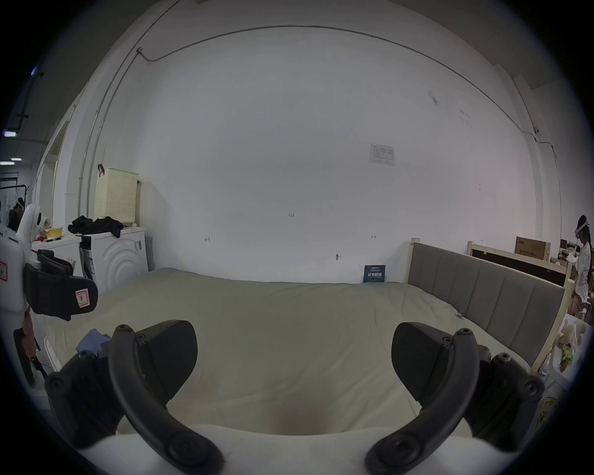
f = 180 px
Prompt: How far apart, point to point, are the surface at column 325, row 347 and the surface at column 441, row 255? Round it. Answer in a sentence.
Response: Between the surface at column 325, row 347 and the surface at column 441, row 255, the distance is 33 inches.

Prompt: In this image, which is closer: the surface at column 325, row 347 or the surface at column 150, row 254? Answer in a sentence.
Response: In the depth comparison of the surface at column 325, row 347 and the surface at column 150, row 254, the closer one is the surface at column 325, row 347.

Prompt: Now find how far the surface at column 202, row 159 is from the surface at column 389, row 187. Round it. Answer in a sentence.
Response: As the crow flies, the surface at column 389, row 187 to the surface at column 202, row 159 is 58 inches.

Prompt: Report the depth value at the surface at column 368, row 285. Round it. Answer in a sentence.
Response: From the lens, the surface at column 368, row 285 is about 44 inches away.

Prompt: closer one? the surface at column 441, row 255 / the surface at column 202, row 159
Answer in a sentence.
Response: From the camera's viewpoint, the closer of the surface at column 441, row 255 and the surface at column 202, row 159 is the surface at column 441, row 255.

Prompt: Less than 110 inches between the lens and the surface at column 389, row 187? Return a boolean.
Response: True

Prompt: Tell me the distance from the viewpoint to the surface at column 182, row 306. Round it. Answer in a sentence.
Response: From the viewpoint of this photo, the surface at column 182, row 306 is 28 inches away.

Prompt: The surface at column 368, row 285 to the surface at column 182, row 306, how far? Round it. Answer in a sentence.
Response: The surface at column 368, row 285 and the surface at column 182, row 306 sit about 45 inches from each other.

